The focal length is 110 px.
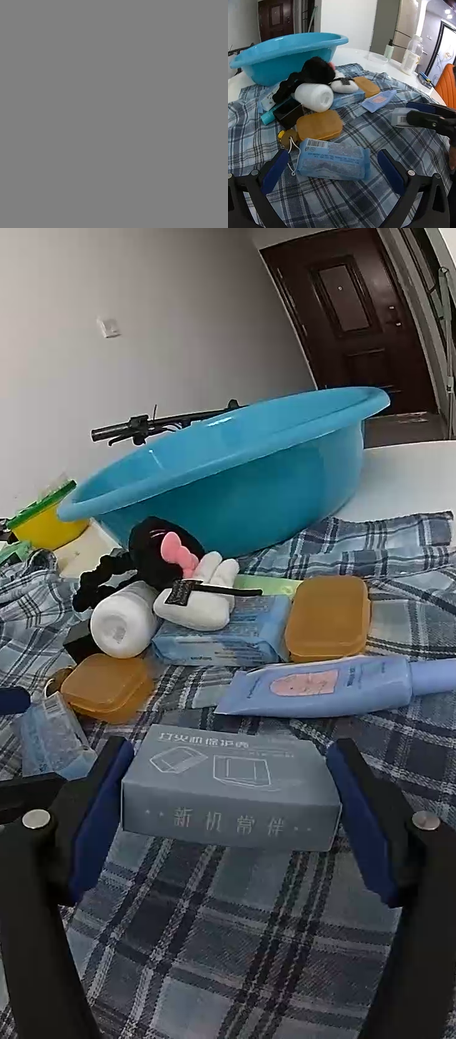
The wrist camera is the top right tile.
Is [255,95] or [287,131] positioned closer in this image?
[287,131]

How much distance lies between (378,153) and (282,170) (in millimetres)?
97

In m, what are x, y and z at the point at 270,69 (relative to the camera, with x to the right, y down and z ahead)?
(-0.133, -0.087, 0.158)

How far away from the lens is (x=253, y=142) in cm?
12.2

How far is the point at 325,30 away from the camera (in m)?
1.17

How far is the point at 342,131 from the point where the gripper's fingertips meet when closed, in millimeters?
35

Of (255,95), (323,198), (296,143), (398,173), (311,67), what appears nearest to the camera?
(398,173)

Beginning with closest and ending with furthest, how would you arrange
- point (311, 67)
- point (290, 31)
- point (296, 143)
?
point (296, 143) → point (311, 67) → point (290, 31)

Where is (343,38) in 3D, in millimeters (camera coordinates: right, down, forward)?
(8, -190, 221)

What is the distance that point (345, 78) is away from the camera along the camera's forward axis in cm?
16.8

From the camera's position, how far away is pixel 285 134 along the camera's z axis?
12.4 centimetres

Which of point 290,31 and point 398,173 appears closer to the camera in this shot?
point 398,173

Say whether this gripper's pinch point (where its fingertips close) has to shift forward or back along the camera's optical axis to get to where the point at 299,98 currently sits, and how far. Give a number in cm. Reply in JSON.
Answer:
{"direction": "forward", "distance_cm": 2.1}

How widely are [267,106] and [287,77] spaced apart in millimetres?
83

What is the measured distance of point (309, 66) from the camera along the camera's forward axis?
14.9 centimetres

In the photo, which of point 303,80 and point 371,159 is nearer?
point 371,159

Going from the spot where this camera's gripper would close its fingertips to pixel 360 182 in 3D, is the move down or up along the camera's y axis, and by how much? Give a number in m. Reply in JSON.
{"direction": "down", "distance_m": 0.043}

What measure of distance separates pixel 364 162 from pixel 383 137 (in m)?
0.06

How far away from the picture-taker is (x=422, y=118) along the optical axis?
0.345 ft

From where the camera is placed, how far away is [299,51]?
13.7 centimetres

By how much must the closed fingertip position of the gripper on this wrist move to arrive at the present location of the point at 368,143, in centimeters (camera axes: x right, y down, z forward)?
(5.1, 0.1, 2.1)

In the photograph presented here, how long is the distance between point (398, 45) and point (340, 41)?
5.508ft

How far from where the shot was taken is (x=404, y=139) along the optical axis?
156 millimetres

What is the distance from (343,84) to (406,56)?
0.37m

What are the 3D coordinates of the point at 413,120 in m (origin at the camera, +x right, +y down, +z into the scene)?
(0.091, 0.007, 0.114)

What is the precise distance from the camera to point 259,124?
5.69 inches

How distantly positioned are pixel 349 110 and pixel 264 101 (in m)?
0.14
